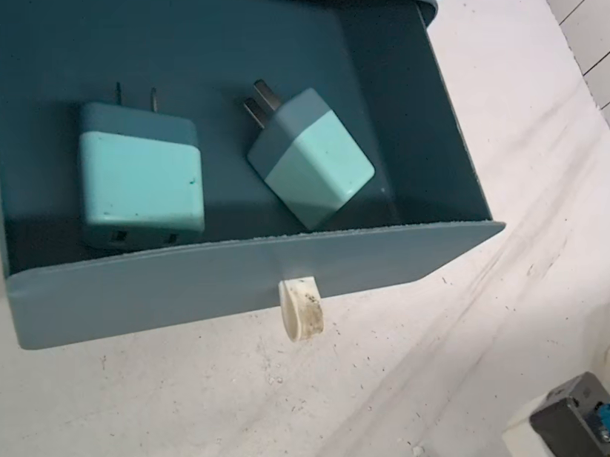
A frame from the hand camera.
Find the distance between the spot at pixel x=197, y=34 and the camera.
Around 23.7 centimetres

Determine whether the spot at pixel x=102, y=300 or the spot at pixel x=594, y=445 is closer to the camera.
The spot at pixel x=102, y=300

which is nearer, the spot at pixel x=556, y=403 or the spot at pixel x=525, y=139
The spot at pixel x=556, y=403

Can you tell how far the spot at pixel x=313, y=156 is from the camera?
Around 20.2 centimetres

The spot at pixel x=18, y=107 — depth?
Around 19.4 centimetres

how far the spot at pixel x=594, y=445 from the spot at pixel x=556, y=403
Around 2.2 centimetres

